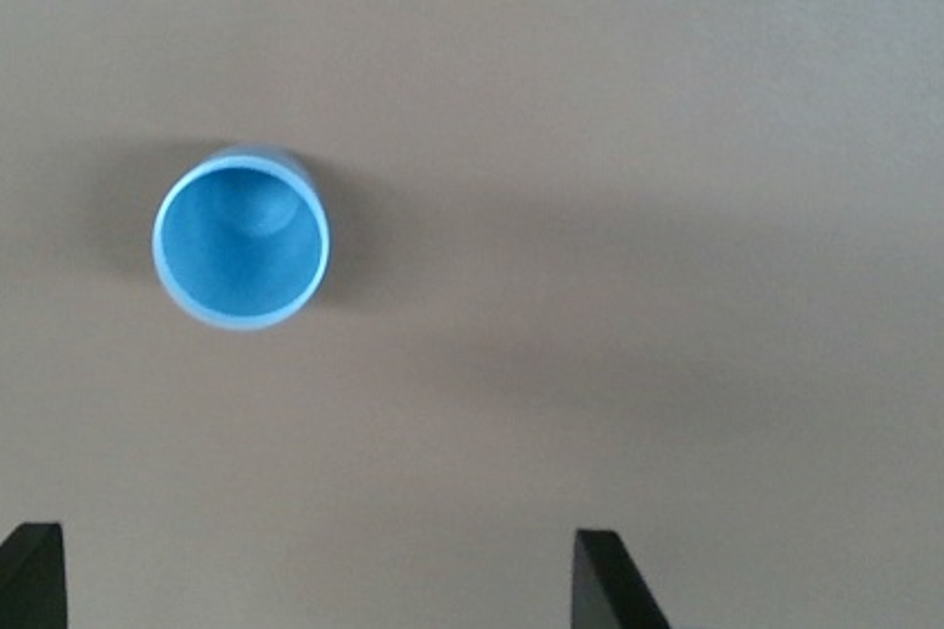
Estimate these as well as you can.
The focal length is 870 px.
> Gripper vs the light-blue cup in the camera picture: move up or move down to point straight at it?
Up
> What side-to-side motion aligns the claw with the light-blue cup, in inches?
Left 3 inches
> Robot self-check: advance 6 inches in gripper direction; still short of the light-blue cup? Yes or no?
Yes
